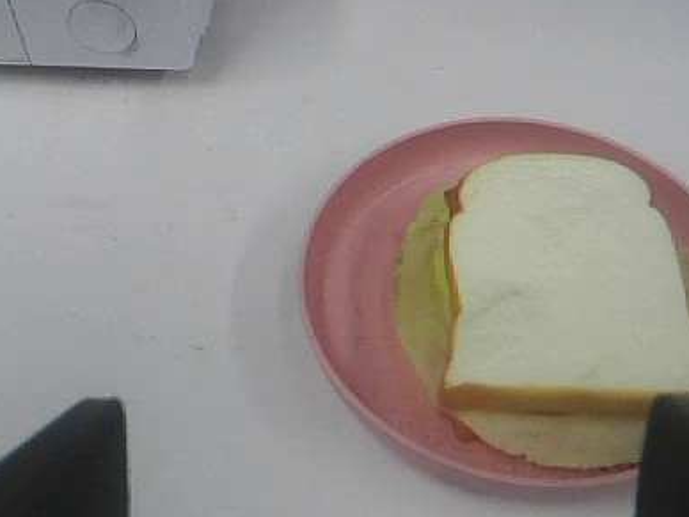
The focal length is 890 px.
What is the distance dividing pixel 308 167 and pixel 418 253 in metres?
0.099

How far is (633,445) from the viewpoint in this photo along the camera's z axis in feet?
1.212

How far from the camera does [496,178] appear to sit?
42.1 cm

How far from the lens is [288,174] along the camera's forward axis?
1.597 ft

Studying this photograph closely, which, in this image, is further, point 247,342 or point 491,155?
point 491,155

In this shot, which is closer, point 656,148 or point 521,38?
point 656,148

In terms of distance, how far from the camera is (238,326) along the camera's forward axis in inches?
16.79

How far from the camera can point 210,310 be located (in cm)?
43.2

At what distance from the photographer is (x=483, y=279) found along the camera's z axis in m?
0.384

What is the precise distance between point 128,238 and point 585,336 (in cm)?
23.4

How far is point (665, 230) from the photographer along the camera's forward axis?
403 millimetres

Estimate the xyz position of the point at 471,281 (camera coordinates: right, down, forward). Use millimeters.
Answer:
(55, 10, 383)

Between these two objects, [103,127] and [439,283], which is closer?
[439,283]

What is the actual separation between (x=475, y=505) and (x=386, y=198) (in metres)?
0.165

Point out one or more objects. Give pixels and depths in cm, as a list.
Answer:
- sandwich [574, 283]: 38.4 cm

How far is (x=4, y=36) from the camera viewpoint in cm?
50.1

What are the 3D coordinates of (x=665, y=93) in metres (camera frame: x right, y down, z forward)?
(0.195, -0.101, 0.531)

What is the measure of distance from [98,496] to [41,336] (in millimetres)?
335
